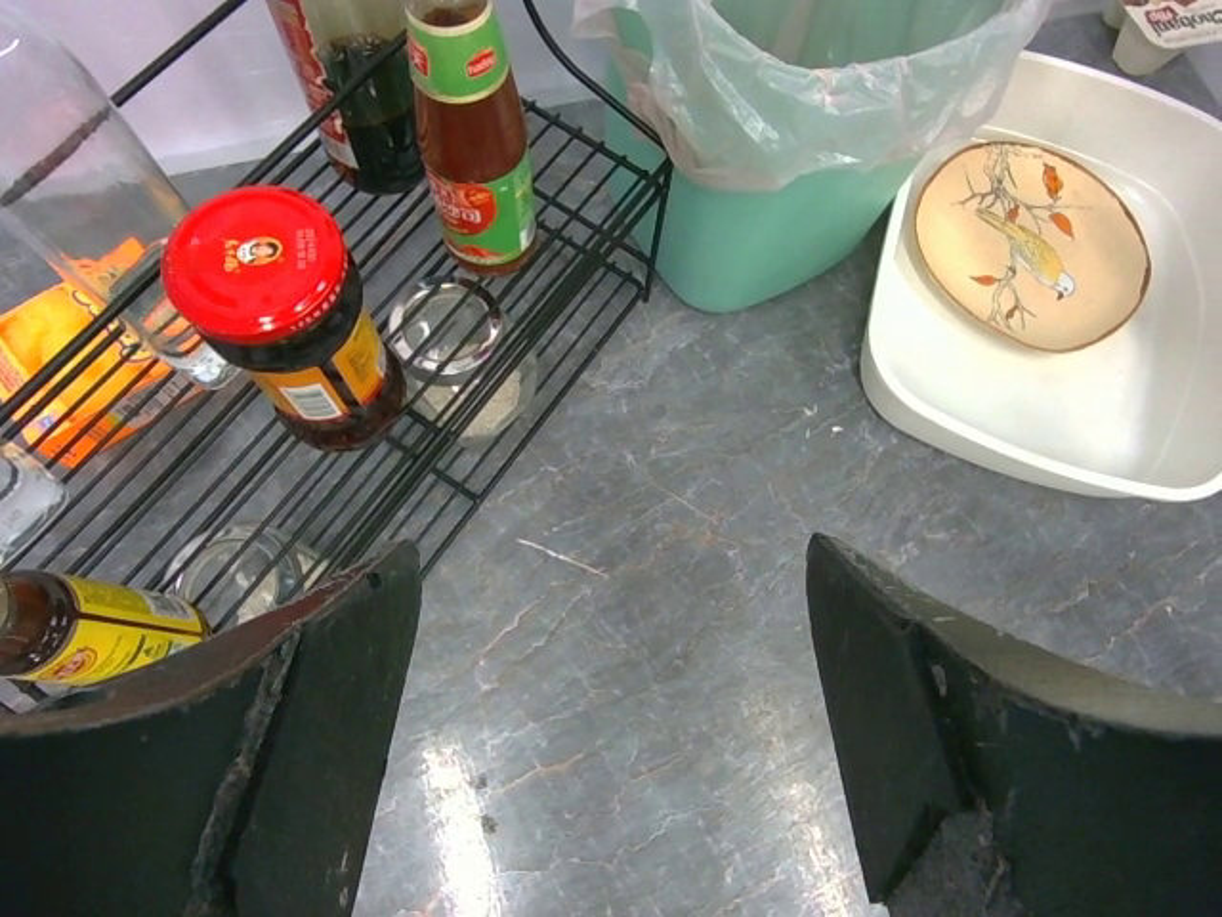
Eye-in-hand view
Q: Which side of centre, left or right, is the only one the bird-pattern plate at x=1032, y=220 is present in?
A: right
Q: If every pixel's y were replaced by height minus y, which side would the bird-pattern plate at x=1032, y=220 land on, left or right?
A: right
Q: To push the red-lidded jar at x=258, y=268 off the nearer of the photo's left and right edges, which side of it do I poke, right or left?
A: right
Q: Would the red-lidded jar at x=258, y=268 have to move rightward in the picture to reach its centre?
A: yes
